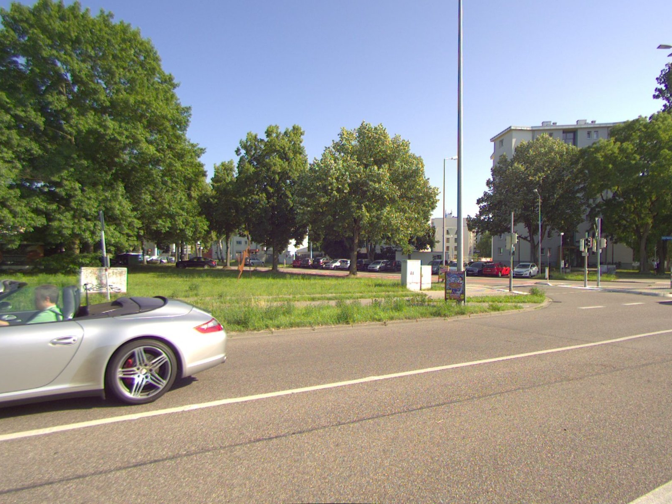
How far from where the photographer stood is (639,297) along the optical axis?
16768mm

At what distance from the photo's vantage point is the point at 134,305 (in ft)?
15.7

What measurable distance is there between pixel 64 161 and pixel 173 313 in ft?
102

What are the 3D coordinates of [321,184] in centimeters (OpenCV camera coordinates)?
(-116, -510, 3247)

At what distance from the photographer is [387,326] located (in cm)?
943

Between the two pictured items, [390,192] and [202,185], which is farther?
[202,185]

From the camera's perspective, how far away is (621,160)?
47175 millimetres

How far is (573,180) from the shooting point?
5752 cm

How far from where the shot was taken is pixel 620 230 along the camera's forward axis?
5029 cm

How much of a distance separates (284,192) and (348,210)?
11.2 m

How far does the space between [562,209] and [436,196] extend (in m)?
25.9

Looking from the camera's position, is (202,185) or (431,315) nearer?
(431,315)

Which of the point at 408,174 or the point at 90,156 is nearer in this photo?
the point at 408,174

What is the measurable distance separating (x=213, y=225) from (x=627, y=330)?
41705 mm

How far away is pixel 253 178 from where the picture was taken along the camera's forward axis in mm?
41005

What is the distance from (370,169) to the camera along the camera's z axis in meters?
29.3

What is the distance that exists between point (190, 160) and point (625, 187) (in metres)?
48.9

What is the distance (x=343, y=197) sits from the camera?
101ft

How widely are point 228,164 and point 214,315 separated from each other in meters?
45.3

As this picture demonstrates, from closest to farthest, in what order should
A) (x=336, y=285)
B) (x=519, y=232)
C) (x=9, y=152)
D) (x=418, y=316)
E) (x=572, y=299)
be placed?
(x=418, y=316) → (x=572, y=299) → (x=336, y=285) → (x=9, y=152) → (x=519, y=232)

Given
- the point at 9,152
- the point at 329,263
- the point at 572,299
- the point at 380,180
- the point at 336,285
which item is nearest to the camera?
the point at 572,299

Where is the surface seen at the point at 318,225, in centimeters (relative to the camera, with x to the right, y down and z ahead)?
(-150, -226, 3677)

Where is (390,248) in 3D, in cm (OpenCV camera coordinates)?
(1036, -72, 7872)
